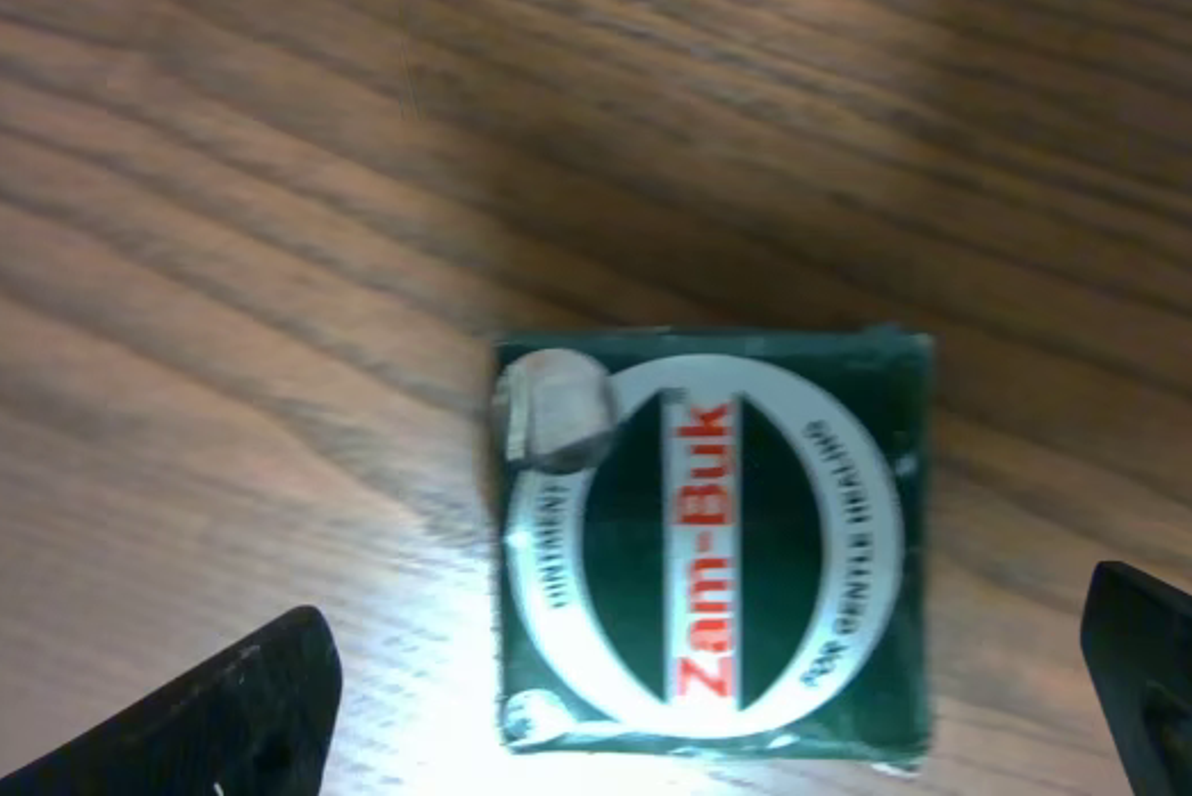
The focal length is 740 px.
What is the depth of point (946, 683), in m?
0.129
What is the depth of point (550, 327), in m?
0.128
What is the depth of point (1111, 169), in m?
0.120
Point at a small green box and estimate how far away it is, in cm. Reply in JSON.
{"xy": [714, 452], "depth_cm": 10.3}
